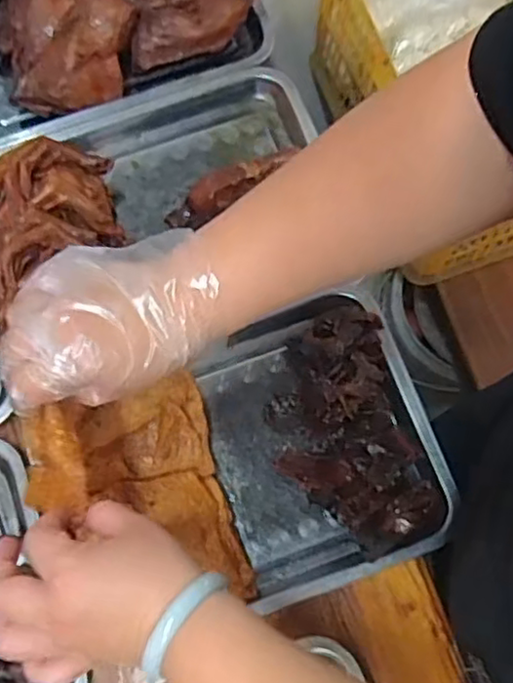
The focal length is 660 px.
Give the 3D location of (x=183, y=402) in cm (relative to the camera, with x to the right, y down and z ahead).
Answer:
(-6.5, 5.7, 57.8)

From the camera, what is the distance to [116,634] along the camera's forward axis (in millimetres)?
351

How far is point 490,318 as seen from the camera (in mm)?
989

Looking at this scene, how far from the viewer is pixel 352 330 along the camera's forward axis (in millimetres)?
617

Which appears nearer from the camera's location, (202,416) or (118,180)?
(202,416)

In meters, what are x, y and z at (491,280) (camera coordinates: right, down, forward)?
(0.332, -0.081, 0.977)

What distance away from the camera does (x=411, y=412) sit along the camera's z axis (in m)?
0.608

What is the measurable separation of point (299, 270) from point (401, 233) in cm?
6.2

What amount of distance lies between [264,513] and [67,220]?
13.13 inches

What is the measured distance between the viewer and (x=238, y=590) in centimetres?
53.6

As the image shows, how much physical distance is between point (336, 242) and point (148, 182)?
1.174 feet

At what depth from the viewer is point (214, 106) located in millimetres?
720

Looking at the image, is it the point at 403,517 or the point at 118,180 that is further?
the point at 118,180

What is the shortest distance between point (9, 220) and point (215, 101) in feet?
0.826

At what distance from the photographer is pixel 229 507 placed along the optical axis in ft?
1.868

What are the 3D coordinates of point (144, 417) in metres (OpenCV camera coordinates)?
(-0.099, 0.069, 0.570)

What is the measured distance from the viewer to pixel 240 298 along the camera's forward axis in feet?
1.310

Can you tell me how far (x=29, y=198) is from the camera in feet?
2.009

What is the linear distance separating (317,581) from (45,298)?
1.129 ft

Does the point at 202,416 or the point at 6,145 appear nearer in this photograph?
the point at 202,416

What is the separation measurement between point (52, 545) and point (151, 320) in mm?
144
